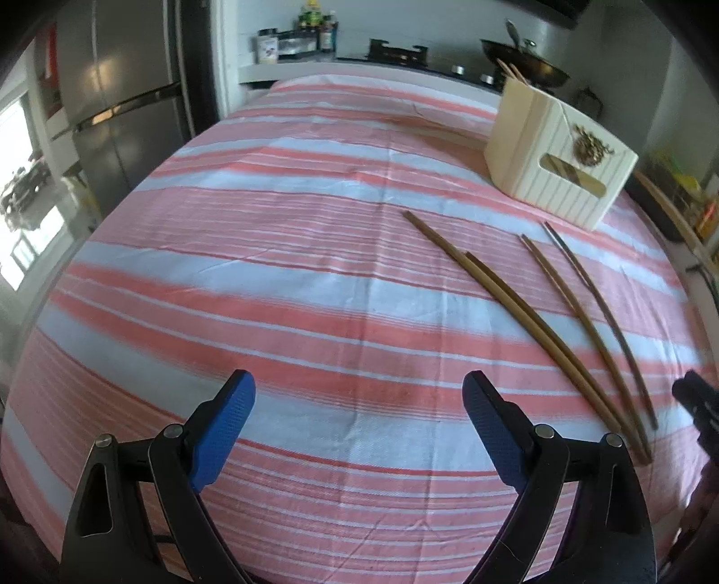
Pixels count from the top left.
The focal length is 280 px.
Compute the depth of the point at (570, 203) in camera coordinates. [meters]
I'd estimate 0.231 meters.
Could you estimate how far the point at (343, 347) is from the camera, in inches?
About 5.6 inches from the camera.
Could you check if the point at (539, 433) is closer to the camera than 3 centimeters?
no
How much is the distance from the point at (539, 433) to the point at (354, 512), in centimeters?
approx 8.3 centimeters
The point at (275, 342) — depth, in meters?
Approximately 0.141 meters.
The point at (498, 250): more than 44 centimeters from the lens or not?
no
